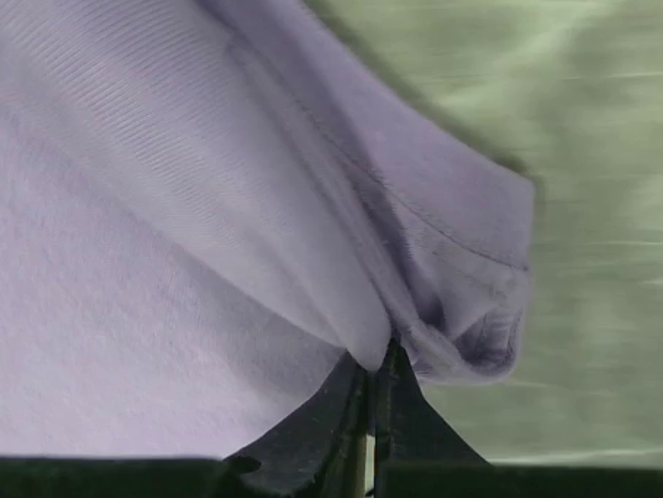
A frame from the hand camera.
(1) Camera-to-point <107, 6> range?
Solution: The distance from the camera to point <107, 6> is 11.2 cm.
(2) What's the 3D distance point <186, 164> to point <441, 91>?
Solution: Between point <186, 164> and point <441, 91>, the distance is 5.5 cm.
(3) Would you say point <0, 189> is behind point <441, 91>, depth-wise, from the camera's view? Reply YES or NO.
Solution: YES
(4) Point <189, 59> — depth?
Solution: Point <189, 59> is at a depth of 11.5 cm.
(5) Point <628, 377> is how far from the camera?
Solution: Measured from the camera, point <628, 377> is 14.9 cm away.
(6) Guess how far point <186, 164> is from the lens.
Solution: Point <186, 164> lies at roughly 12.3 cm from the camera.
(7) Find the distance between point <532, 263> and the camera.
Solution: The scene depth at point <532, 263> is 13.5 cm.
